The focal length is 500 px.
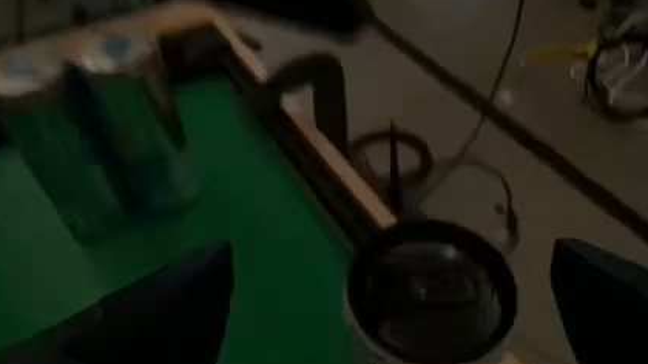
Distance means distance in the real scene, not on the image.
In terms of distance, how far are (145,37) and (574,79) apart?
199.4cm

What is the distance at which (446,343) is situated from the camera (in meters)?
0.150

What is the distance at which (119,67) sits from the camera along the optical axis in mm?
306

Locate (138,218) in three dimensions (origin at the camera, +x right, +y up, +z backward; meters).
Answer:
(-0.147, -0.029, -0.398)

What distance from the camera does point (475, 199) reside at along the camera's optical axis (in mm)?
1534

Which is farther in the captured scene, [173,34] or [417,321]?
[173,34]

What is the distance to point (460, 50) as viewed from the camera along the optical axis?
84.52 inches

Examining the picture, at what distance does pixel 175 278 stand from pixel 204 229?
1.024ft

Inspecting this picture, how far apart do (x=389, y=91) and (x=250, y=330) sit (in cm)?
171.4

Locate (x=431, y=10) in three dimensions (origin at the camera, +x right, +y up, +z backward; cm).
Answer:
(52.5, 84.2, -242.3)

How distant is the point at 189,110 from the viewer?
498 mm

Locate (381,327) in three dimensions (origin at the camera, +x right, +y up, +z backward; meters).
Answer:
(0.018, -0.045, -0.156)

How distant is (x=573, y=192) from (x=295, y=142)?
1358mm

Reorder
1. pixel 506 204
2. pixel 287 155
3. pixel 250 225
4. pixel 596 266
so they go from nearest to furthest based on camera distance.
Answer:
pixel 596 266
pixel 250 225
pixel 287 155
pixel 506 204

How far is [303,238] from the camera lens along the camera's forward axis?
0.377 m

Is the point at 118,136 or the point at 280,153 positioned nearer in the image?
the point at 118,136

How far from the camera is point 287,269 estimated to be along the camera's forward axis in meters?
0.359

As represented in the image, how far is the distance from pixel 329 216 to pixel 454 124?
149.5 centimetres

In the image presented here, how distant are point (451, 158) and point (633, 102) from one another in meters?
0.757

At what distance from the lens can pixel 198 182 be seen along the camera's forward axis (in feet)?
1.335

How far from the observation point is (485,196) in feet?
5.058

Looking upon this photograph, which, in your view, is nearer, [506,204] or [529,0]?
[506,204]

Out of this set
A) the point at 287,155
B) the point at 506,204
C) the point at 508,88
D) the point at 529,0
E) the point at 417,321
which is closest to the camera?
the point at 417,321
